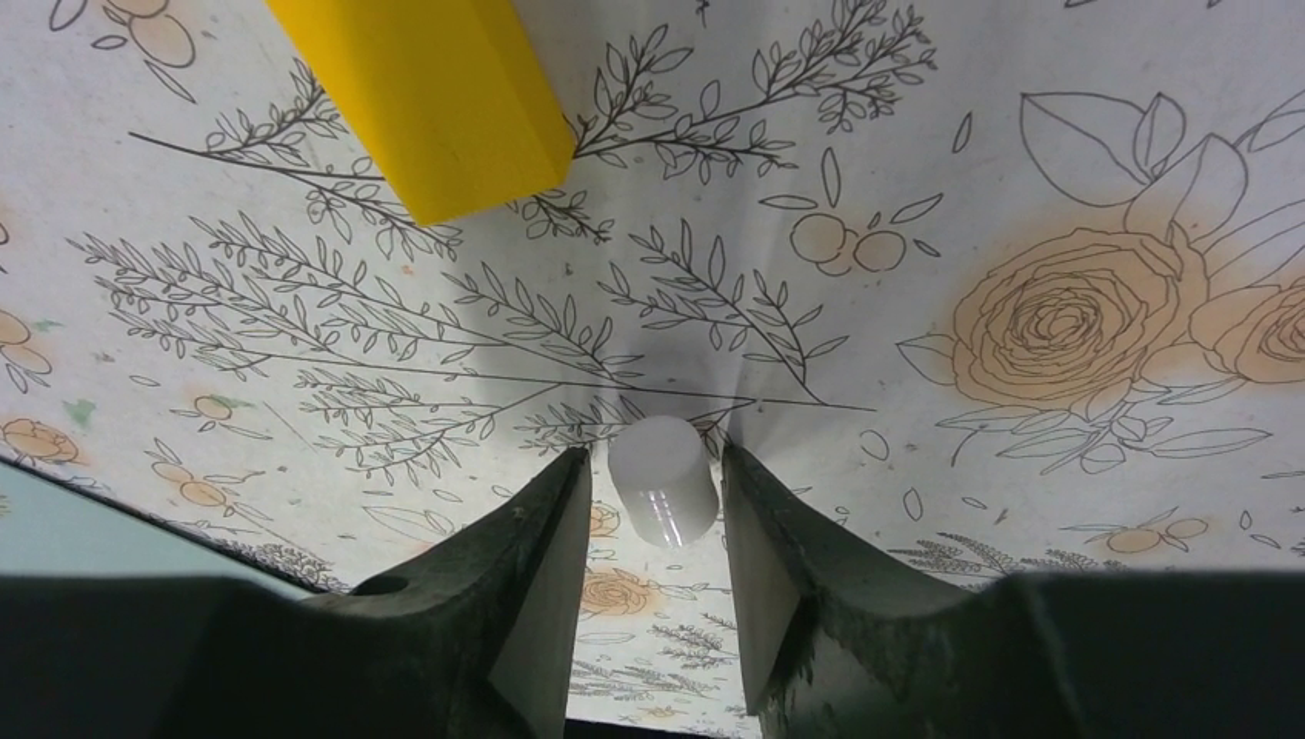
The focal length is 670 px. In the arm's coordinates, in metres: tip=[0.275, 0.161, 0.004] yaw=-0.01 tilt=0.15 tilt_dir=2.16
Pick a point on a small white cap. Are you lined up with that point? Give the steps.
Small white cap: at (665, 487)
Spot straight below the gripper: (655, 458)
Offset right in the picture ≈ 0.004 m
Offset up in the picture ≈ 0.005 m, ignoring height (the point only appears below the landing spot because of the viewpoint)
Picture right, in the arm's axes = (cos(yaw), sin(yaw)) = (cos(-0.01), sin(-0.01)) = (1.000, -0.010)
Picture up, in the arm's axes = (-sin(yaw), cos(yaw)) = (0.010, 1.000)
Move = offset right · picture right + offset up · picture up = 0.004 · (1.000, -0.010) + 0.005 · (0.010, 1.000) = (0.004, 0.005) m
New position = tip + move = (0.275, 0.161) + (0.004, 0.005) = (0.279, 0.166) m
Length of the move = √(0.004² + 0.005²) = 0.006 m
Lined up (within 0.02 m)? 0.006 < 0.02, so yes
